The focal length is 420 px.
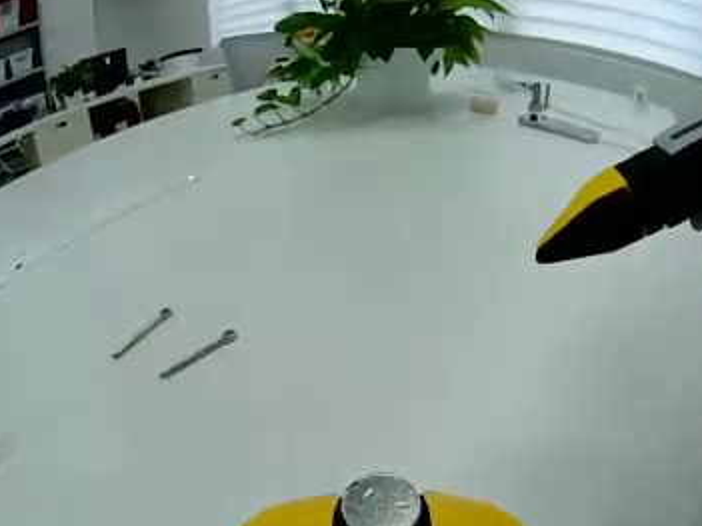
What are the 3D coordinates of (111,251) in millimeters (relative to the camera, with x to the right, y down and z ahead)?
(-229, -17, 357)

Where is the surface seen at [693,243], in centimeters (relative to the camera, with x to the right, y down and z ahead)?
(34.4, -3.2, 32.6)

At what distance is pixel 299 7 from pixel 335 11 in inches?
105.69

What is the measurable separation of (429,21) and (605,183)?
2.030 ft

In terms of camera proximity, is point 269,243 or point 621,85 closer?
point 269,243

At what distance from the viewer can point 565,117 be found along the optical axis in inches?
31.67

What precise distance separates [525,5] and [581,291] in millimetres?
2272

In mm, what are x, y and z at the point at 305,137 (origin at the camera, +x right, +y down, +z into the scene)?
(-72, -196, 634)

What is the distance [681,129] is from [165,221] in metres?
0.423

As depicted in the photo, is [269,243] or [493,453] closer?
[493,453]

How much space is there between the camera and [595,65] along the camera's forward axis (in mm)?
1735

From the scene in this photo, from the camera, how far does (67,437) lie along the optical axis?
0.586 ft

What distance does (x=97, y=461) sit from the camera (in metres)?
0.167

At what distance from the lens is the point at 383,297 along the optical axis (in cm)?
27.1

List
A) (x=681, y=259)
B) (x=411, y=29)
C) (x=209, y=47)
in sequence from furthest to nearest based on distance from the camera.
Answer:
(x=209, y=47) → (x=411, y=29) → (x=681, y=259)

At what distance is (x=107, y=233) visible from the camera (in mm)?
393

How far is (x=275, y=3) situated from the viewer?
9.801 ft

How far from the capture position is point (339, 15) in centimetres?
65.6

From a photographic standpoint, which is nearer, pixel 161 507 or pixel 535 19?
pixel 161 507

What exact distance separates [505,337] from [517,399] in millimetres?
47

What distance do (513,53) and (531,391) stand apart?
7.628 feet

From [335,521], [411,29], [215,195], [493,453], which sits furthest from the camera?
[411,29]

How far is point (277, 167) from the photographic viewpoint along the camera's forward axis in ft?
1.678
